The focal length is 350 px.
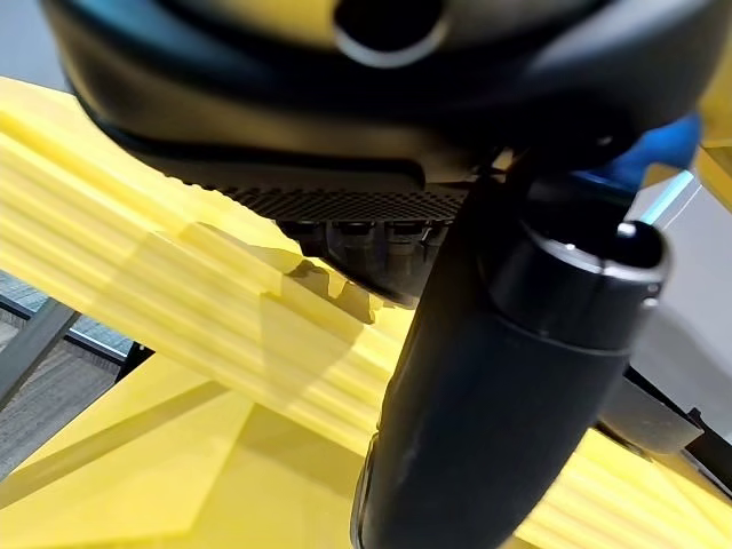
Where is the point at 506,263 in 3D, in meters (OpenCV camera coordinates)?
(0.021, -0.004, 0.060)

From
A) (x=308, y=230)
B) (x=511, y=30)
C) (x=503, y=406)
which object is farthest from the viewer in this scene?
(x=308, y=230)

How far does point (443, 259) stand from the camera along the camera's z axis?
7.2 cm

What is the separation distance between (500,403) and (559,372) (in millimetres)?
12

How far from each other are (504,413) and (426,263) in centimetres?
6.8

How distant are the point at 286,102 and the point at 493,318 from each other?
4.8 cm

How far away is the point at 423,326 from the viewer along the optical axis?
0.075 meters

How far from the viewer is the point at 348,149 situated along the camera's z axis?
56mm

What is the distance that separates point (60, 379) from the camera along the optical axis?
3.116 ft

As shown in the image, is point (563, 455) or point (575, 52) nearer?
point (575, 52)

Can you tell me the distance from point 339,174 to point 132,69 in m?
0.031

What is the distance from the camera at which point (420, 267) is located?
127 mm

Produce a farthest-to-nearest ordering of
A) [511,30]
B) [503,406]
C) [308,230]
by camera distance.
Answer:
[308,230], [503,406], [511,30]

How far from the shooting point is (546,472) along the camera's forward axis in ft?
0.233

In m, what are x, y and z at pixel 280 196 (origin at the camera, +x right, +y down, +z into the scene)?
(-0.022, -0.020, 0.076)

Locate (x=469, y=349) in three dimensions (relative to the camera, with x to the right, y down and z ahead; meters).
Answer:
(0.016, 0.011, 0.066)

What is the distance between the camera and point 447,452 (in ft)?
0.244

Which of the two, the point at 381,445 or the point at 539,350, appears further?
the point at 381,445

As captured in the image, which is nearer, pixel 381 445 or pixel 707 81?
pixel 707 81

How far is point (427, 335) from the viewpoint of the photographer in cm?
7.4

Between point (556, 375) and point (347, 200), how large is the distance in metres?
0.054

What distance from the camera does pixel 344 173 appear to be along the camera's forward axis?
0.204ft

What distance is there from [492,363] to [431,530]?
0.162 feet
